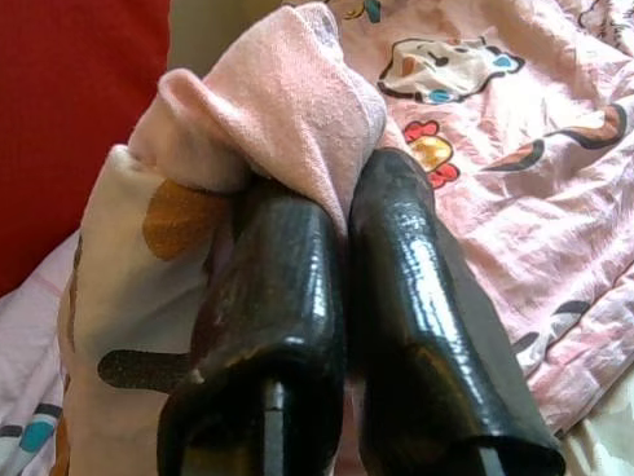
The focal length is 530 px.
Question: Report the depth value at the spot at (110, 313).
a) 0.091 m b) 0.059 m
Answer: a

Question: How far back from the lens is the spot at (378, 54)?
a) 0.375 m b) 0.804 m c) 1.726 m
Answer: b

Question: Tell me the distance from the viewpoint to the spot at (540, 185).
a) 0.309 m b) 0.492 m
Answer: b

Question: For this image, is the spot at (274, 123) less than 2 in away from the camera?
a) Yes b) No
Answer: b

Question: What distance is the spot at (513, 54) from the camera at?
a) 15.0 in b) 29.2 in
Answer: b

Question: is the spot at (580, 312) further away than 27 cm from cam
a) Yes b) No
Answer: a

